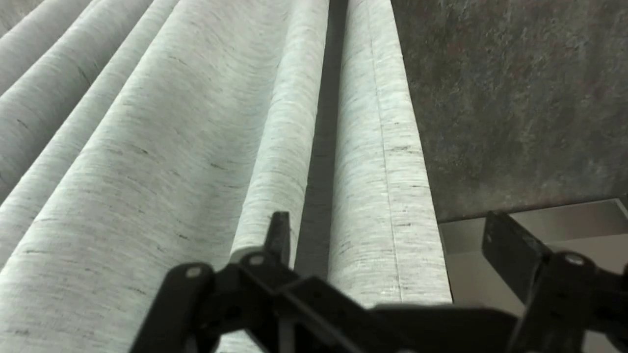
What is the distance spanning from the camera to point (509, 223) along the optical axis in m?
0.137

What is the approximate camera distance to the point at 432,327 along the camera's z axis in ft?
0.292

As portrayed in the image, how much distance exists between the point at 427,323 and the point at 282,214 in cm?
7.8

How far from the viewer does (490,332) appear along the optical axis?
0.087 metres

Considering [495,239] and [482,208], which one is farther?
[482,208]

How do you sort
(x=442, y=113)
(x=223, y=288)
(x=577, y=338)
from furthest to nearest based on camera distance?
(x=442, y=113)
(x=223, y=288)
(x=577, y=338)

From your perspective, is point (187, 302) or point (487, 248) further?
point (487, 248)

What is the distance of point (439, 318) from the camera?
0.303 ft

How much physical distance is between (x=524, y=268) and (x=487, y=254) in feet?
0.092

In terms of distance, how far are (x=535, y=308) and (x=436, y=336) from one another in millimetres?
25

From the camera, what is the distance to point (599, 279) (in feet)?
0.372

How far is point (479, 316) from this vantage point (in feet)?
0.308

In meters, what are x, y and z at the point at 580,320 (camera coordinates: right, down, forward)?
(0.062, 0.033, 0.084)

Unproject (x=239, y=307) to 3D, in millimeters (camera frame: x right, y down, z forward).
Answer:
(-25, 42, 115)

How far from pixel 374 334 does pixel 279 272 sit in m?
0.041

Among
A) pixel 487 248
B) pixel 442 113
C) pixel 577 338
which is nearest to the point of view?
pixel 577 338

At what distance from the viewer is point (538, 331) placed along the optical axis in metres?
0.077

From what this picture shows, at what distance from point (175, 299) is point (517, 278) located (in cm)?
11.8

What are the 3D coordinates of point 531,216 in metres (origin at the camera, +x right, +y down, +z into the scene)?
(1.156, 0.208, 1.932)

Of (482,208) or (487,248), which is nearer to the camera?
(487,248)

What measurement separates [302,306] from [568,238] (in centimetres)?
216.0

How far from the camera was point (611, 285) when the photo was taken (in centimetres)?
11.3

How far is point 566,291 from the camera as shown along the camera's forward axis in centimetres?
9.3
